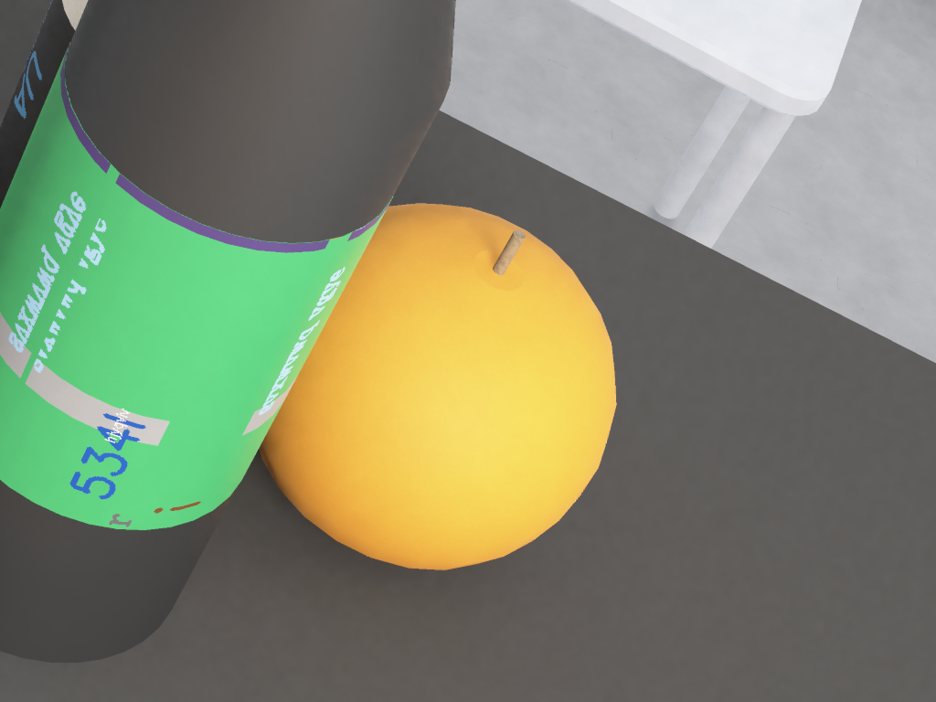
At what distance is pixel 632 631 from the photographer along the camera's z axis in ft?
2.103

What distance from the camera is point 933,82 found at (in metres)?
3.576

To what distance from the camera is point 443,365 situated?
58.0 centimetres

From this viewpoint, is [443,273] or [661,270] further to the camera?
[661,270]

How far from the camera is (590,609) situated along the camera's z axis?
0.641 metres

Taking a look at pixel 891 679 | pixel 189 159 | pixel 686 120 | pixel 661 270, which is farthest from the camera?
pixel 686 120

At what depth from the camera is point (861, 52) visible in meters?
3.558

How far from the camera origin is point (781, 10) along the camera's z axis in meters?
2.683

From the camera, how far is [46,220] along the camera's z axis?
1.687 ft

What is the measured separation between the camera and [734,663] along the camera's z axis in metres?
0.647

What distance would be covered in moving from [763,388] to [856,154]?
2.733m

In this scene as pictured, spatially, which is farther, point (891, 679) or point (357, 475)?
point (891, 679)

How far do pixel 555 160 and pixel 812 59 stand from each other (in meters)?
0.578

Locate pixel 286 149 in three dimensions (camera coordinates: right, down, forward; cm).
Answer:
(-2.9, -3.2, 48.6)

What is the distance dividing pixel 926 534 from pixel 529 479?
14.5cm

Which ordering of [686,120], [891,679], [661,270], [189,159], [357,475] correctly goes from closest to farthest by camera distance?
[189,159]
[357,475]
[891,679]
[661,270]
[686,120]

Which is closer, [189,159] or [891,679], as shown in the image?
[189,159]

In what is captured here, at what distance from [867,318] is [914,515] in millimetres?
2532

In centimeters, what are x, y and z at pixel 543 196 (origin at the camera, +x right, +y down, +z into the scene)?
(1.8, -3.7, 72.9)

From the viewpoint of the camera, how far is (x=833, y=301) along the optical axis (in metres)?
3.212

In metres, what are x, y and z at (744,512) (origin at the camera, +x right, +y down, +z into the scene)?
(0.061, 0.036, 0.681)

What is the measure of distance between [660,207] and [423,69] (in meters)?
2.708

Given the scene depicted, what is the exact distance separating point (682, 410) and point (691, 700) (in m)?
0.085
